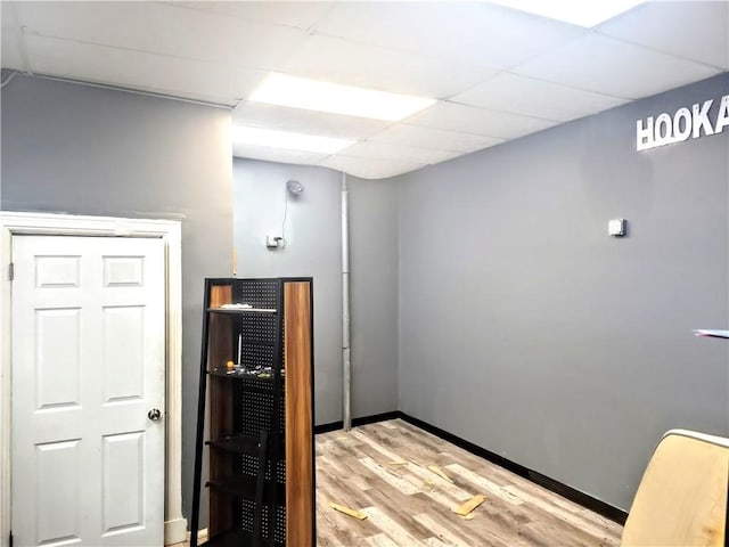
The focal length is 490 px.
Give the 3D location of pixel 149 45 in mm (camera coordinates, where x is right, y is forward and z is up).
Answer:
(-1030, 2354, 1095)

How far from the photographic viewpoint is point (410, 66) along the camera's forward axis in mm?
2580

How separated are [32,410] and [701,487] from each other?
302 centimetres

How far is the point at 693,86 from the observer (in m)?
2.82

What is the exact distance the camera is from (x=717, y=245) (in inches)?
108

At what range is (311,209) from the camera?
5.12 m

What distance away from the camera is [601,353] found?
11.1 ft

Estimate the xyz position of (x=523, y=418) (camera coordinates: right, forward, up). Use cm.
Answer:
(130, 402, -119)

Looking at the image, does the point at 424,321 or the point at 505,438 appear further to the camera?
the point at 424,321

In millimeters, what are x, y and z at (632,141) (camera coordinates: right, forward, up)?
(1733, 3172, 850)

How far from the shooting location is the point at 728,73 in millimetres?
2652

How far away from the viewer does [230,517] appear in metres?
3.04

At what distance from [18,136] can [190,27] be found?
4.25 feet

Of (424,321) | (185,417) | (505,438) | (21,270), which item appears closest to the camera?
(21,270)

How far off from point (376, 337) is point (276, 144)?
2.42 m

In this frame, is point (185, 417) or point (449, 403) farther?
point (449, 403)

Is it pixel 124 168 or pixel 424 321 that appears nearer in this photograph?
pixel 124 168

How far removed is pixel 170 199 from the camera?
3.11 m

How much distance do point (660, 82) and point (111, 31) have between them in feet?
9.48

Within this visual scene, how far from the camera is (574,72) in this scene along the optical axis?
2.65 m

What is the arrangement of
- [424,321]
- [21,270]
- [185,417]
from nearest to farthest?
[21,270] → [185,417] → [424,321]

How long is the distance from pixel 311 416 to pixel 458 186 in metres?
2.87

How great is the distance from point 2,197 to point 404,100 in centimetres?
239
